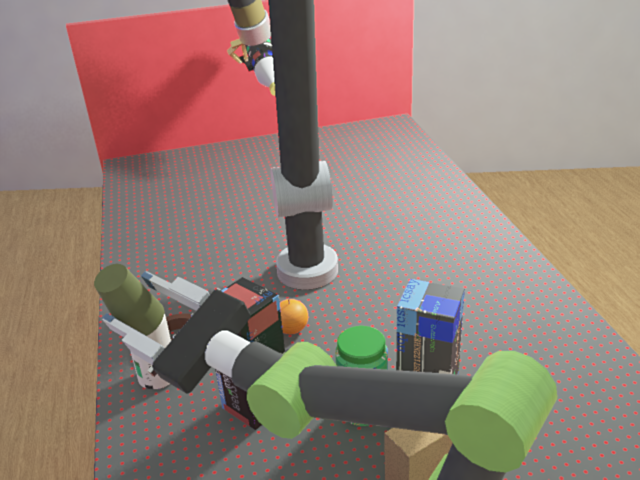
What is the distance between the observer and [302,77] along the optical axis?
1058mm

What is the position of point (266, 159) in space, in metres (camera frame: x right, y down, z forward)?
(-0.136, -0.205, 1.768)

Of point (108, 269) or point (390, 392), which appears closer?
point (390, 392)

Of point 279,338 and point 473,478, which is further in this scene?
point 279,338

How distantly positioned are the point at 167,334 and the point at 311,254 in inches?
12.91

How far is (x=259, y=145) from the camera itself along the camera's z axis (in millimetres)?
1841

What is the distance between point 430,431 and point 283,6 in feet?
2.061

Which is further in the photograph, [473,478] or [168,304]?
[168,304]

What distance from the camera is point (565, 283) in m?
1.268

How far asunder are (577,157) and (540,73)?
0.501 m

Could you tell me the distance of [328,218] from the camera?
4.943 feet

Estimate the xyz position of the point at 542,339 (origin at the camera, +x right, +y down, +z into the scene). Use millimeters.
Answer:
(366, 164, 1144)

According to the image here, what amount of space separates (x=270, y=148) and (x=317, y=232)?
0.615 metres

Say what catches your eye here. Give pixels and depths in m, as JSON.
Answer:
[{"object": "cup", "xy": [128, 299], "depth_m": 0.887}]

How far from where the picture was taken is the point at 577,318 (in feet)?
3.885

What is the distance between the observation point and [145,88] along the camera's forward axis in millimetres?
1751

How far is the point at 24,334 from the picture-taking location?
263.1cm

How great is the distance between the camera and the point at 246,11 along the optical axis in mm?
1450
